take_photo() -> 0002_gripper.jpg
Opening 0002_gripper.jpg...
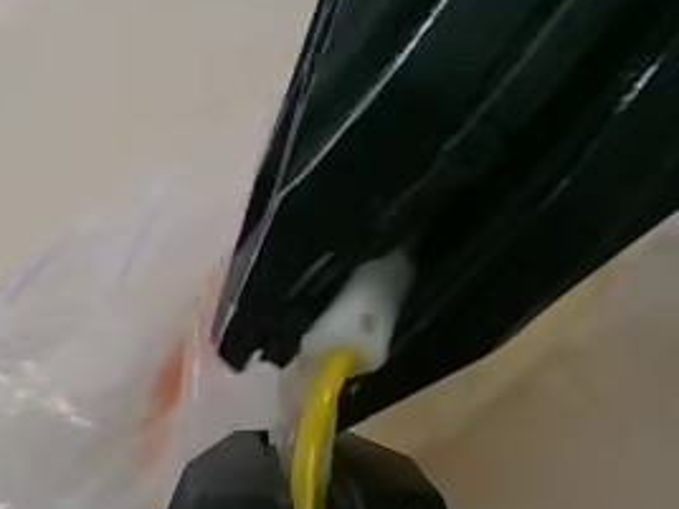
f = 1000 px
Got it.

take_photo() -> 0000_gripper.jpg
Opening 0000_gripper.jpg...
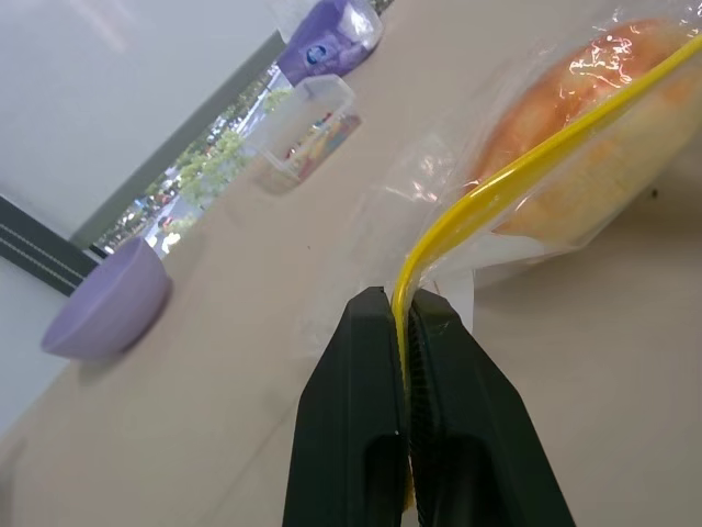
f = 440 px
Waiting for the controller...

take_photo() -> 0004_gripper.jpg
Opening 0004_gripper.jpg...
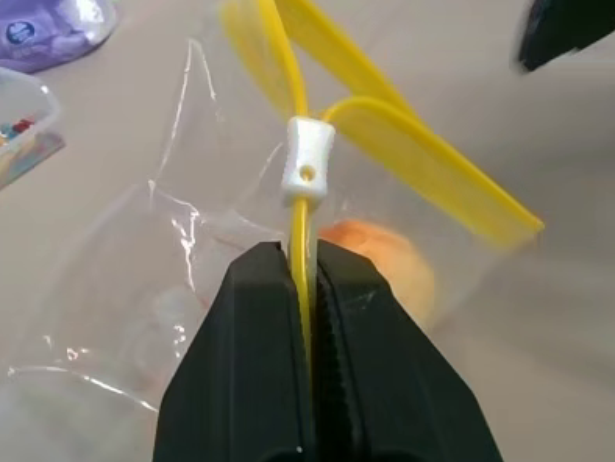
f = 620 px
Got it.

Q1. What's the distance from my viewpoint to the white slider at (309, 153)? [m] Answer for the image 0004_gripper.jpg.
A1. Roughly 0.094 m

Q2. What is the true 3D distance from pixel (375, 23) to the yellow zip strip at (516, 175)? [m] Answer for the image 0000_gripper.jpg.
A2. Roughly 0.438 m

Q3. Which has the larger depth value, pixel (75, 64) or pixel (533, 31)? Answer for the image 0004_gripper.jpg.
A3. Pixel (75, 64)

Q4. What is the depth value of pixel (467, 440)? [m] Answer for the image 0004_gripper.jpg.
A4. Roughly 0.064 m

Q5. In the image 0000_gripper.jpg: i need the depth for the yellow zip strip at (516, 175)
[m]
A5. Roughly 0.090 m

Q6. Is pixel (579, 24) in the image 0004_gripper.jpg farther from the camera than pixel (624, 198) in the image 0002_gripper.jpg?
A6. Yes

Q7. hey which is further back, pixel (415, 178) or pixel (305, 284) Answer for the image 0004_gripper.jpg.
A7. Pixel (415, 178)

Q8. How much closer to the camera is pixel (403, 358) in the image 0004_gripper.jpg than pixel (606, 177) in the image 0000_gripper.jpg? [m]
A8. 0.045 m

